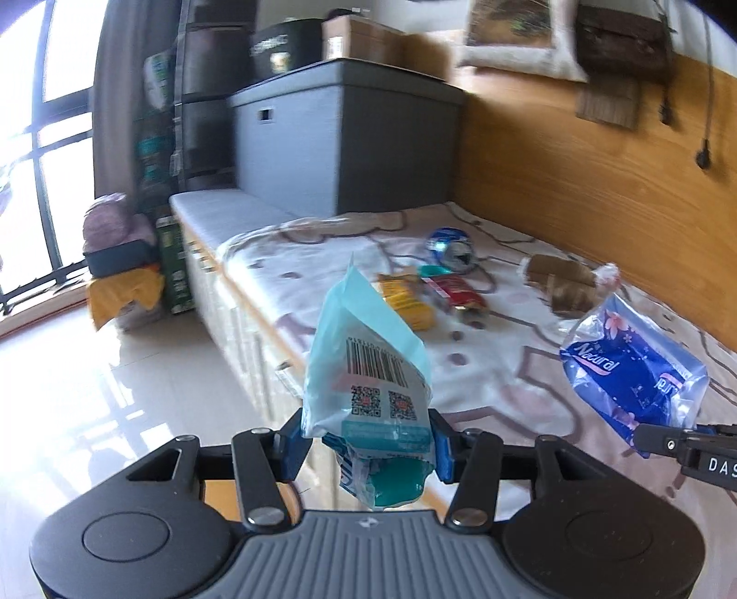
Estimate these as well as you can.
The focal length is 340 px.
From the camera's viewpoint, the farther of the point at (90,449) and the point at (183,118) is the point at (183,118).
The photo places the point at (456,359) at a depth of 0.342 metres.
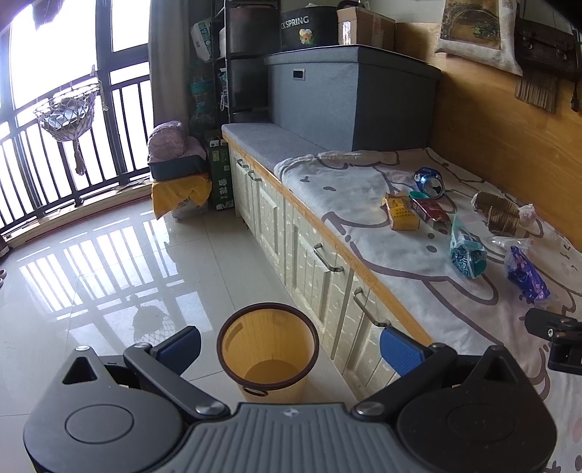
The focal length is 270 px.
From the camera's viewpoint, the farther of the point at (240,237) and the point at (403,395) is the point at (240,237).
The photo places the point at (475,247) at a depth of 0.343 metres.
